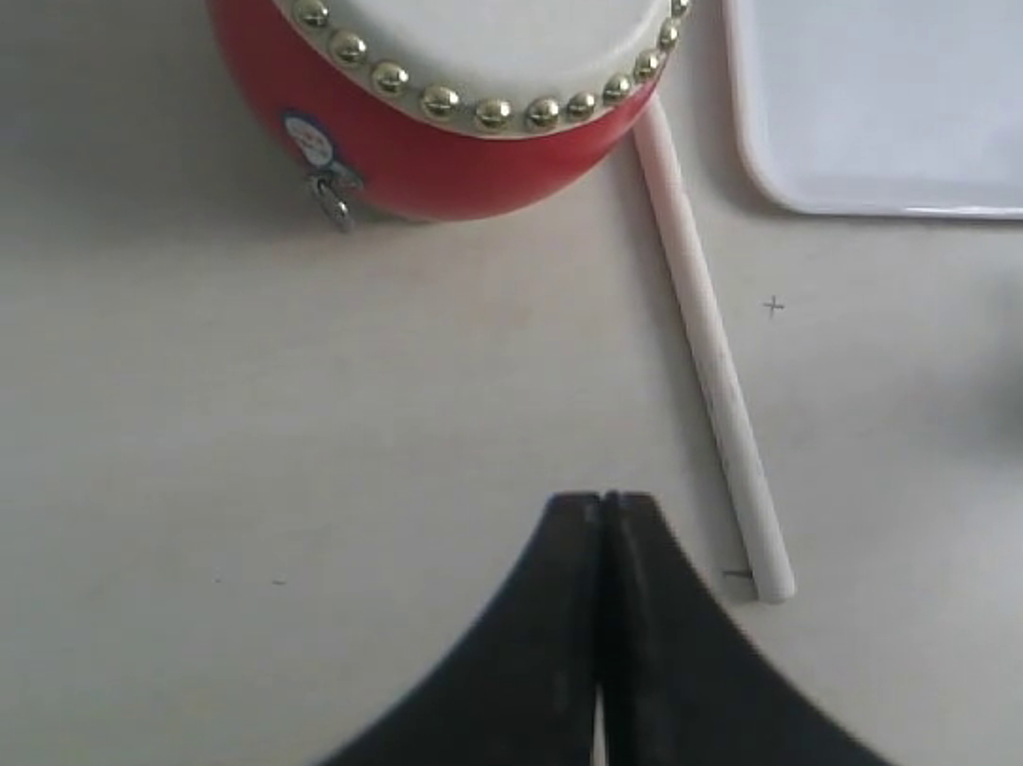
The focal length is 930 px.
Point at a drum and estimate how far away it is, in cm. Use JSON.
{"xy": [447, 57], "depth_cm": 22.9}
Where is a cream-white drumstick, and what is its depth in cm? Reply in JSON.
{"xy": [653, 137], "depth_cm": 36.7}
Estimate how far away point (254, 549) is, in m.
0.29
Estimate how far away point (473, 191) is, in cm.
26.5
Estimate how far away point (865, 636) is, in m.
0.37
